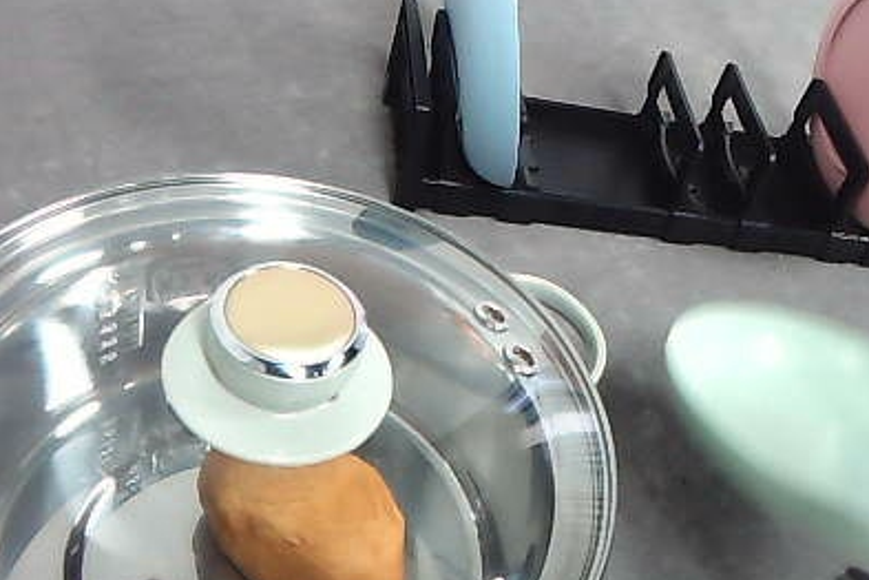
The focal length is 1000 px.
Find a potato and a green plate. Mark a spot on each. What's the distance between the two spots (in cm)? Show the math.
Potato: pixel (310, 532), depth ≈ 36.3 cm
Green plate: pixel (867, 450), depth ≈ 46.3 cm
Gap in the image plane ≈ 23.7 cm
Depth gap = 46.3 - 36.3 = 10.0 cm
Straight-line distance = √(gap in the image plane² + depth gap²) = √(23.7² + 10.0²) = 25.7 cm
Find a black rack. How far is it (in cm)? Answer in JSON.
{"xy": [660, 173], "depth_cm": 72.3}
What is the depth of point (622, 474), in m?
0.555
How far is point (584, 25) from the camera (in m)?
0.863
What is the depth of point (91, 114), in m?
0.622
